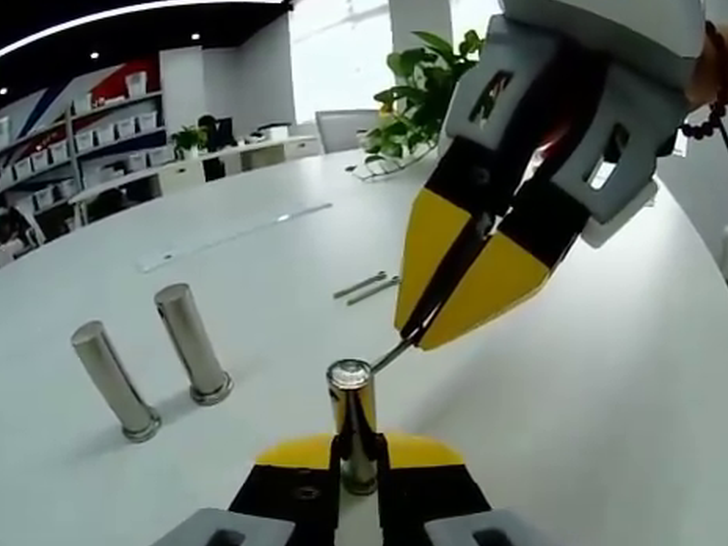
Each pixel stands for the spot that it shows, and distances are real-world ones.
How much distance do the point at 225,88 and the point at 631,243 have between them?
6.148 m

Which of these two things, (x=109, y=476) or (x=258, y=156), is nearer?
(x=109, y=476)

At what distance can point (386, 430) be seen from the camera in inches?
5.52

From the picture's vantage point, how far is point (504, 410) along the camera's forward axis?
14.4 cm

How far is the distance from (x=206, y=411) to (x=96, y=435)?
75mm

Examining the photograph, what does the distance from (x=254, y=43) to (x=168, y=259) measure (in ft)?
18.790

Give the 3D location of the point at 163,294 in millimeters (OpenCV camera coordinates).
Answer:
(-94, 9, 136)

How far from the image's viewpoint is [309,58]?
3.646 m

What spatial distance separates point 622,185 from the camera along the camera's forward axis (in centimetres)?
7.3

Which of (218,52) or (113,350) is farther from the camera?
(218,52)

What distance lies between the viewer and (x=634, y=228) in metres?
0.382

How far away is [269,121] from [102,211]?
2.863 m

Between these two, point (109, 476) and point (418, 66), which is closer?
point (109, 476)

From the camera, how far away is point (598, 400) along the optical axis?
0.136 metres

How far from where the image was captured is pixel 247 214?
49.7 cm

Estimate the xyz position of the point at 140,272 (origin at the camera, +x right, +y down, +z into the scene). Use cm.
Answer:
(-26.2, -0.4, 32.7)

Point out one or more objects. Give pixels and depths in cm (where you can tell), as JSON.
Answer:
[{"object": "upright metal pin", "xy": [350, 411], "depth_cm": 9.4}, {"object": "thin cotter pin", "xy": [393, 356]}]

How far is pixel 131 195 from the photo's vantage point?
3141 mm
